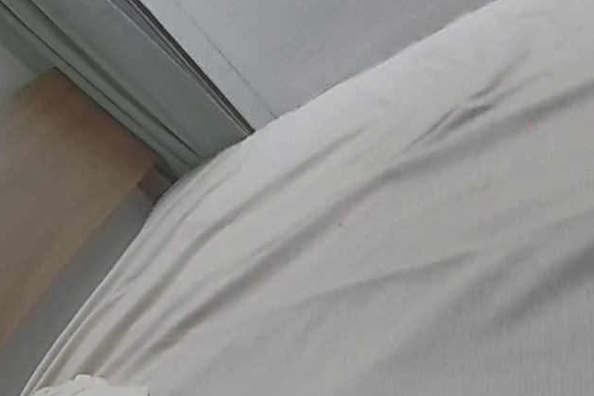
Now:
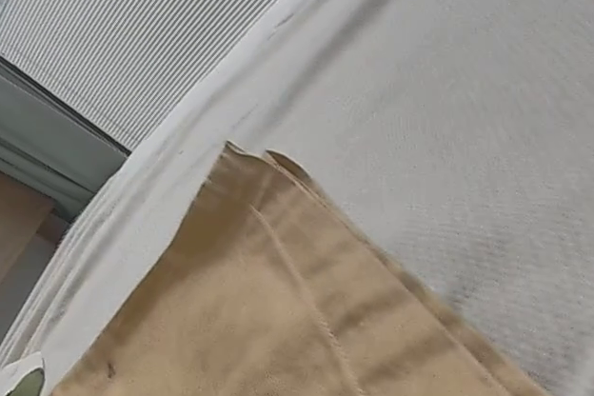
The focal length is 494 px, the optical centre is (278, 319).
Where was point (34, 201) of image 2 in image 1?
[140, 152]
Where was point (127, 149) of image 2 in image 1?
[247, 125]
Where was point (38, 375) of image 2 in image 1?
out of view
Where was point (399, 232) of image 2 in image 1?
out of view
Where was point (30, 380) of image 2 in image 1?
out of view
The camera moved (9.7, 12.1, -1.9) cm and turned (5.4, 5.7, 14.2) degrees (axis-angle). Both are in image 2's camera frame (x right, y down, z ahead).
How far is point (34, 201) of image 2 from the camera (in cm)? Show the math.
Same point in image 1: (140, 152)
Lens distortion: too large to triangulate
Depth by eye: about 131.5 cm
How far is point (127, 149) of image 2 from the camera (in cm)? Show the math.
Same point in image 1: (247, 125)
Lens distortion: too large to triangulate
Depth by eye: about 129.9 cm
